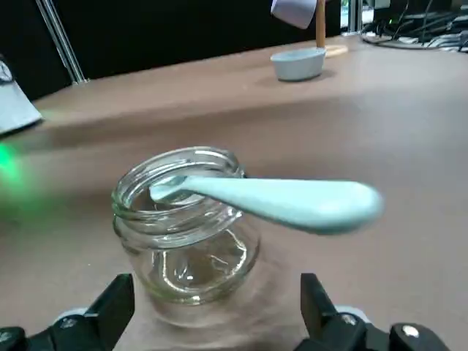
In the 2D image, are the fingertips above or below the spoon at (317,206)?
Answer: The fingertips appear below the spoon at (317,206) in the 2D image.
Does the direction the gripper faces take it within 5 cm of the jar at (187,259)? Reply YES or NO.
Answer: YES.
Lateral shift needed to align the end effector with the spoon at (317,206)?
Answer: 31 mm to the right or so.
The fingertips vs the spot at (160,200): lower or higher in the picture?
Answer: The fingertips are lower in the picture.
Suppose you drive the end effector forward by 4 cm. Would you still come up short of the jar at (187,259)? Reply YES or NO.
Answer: NO.
